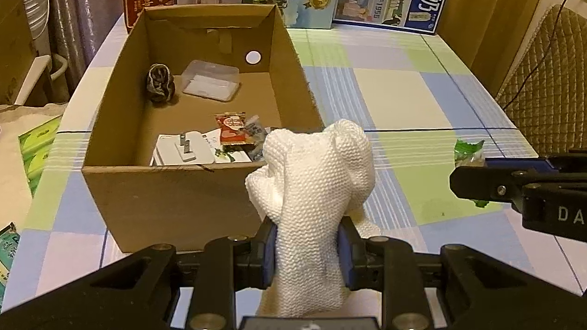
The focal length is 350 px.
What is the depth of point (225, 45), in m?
0.538
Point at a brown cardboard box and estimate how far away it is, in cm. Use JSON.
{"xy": [183, 206], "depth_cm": 28.1}
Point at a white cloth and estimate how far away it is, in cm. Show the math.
Pixel: (314, 178)
Endpoints: (306, 134), (322, 310)
Span in pixels = sqrt((322 - 306)**2 + (310 - 134)**2) = 177 px
Physical span ~ 7.3 cm
Depth = focal length * physical span / span in pixels = 350 * 7.3 / 177 = 14.4 cm
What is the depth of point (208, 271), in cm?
8.1
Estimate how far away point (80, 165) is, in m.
0.387
